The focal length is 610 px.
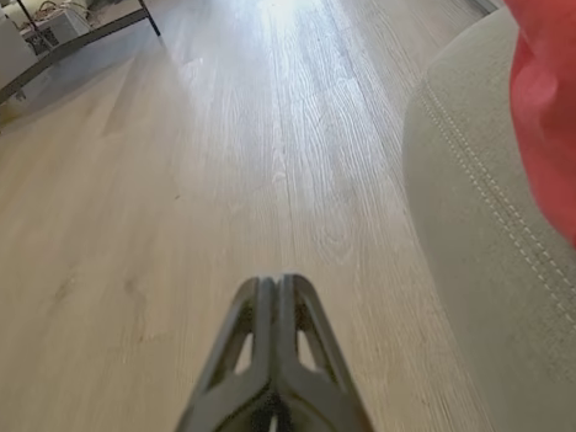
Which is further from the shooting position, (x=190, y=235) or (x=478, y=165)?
(x=190, y=235)

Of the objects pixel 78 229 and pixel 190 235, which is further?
pixel 78 229

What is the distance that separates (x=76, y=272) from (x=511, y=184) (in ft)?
3.24

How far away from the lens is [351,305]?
2.591ft

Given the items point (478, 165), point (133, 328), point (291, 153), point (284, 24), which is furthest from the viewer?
point (284, 24)

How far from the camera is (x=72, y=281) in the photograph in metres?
1.13

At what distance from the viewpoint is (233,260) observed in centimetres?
97.2

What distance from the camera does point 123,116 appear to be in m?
1.71

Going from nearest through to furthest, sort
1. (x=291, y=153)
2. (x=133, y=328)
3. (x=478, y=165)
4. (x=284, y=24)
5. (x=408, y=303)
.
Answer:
(x=478, y=165) < (x=408, y=303) < (x=133, y=328) < (x=291, y=153) < (x=284, y=24)

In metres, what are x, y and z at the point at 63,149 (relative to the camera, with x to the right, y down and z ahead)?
(-0.639, -0.189, 1.710)

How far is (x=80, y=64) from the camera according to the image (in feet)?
7.86

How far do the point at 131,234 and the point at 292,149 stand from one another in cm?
35.1

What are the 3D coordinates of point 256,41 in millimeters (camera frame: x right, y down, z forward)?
(-90, -500, 1723)

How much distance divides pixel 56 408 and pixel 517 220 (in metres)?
0.78

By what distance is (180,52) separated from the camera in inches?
76.28

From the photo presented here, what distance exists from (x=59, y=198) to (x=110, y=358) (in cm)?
65.9

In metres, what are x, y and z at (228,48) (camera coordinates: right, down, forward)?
(-0.177, -0.494, 1.779)

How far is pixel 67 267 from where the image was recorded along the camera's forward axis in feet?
3.86

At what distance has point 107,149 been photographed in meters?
1.57

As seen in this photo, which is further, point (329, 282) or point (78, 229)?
point (78, 229)

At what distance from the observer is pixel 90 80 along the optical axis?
216.7 cm

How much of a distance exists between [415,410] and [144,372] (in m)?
0.40

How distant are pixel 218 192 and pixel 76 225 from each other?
0.36 m
